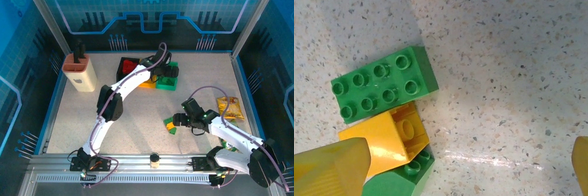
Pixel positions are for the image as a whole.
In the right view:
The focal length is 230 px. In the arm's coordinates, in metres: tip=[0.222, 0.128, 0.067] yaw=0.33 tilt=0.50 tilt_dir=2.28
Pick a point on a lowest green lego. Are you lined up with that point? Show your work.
Lowest green lego: pixel (398, 185)
Where the gripper would land: (487, 117)
Gap right in the picture ≈ -0.048 m
Gap up in the picture ≈ -0.034 m
Picture right, in the arm's axes = (cos(yaw), sin(yaw)) = (cos(0.33), sin(0.33)) = (0.946, 0.324)
Picture up, in the arm's axes = (-sin(yaw), cos(yaw)) = (-0.324, 0.946)
Move = gap right × picture right + gap up × picture up = -0.048 × (0.946, 0.324) + (-0.034) × (-0.324, 0.946) = (-0.034, -0.048) m
Target = tip + move = (0.222, 0.128) + (-0.034, -0.048) = (0.188, 0.080) m
Length of the move = √((-0.034)² + (-0.048)²) = 0.059 m
Lined up (within 0.02 m)? 0.059 ≥ 0.02, so no
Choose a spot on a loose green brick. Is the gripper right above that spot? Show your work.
Loose green brick: pixel (384, 85)
Where the gripper would land: (487, 117)
Gap right in the picture ≈ -0.061 m
Gap up in the picture ≈ 0.022 m
Picture right, in the arm's axes = (cos(yaw), sin(yaw)) = (cos(0.33), sin(0.33)) = (0.946, 0.324)
Picture up, in the arm's axes = (-sin(yaw), cos(yaw)) = (-0.324, 0.946)
Move = gap right × picture right + gap up × picture up = -0.061 × (0.946, 0.324) + 0.022 × (-0.324, 0.946) = (-0.065, 0.001) m
Target = tip + move = (0.222, 0.128) + (-0.065, 0.001) = (0.157, 0.129) m
Length of the move = √((-0.065)² + 0.001²) = 0.065 m
Lined up (within 0.02 m)? 0.065 ≥ 0.02, so no
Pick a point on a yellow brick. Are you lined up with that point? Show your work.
Yellow brick: pixel (387, 141)
Where the gripper would land: (487, 117)
Gap right in the picture ≈ -0.054 m
Gap up in the picture ≈ -0.009 m
Picture right, in the arm's axes = (cos(yaw), sin(yaw)) = (cos(0.33), sin(0.33)) = (0.946, 0.324)
Picture up, in the arm's axes = (-sin(yaw), cos(yaw)) = (-0.324, 0.946)
Move = gap right × picture right + gap up × picture up = -0.054 × (0.946, 0.324) + (-0.009) × (-0.324, 0.946) = (-0.048, -0.026) m
Target = tip + move = (0.222, 0.128) + (-0.048, -0.026) = (0.174, 0.102) m
Length of the move = √((-0.048)² + (-0.026)²) = 0.055 m
Lined up (within 0.02 m)? 0.055 ≥ 0.02, so no
